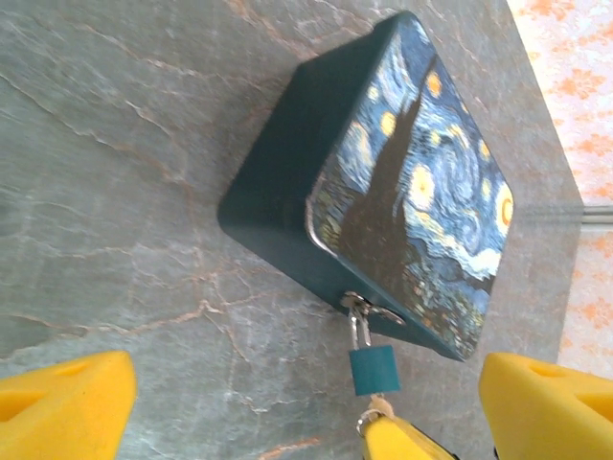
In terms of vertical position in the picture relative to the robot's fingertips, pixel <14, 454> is further down.
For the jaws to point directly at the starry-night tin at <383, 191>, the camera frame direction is up.
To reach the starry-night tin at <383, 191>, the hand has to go right.
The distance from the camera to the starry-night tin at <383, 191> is 0.17 metres.
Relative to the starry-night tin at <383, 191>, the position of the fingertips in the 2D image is lower.
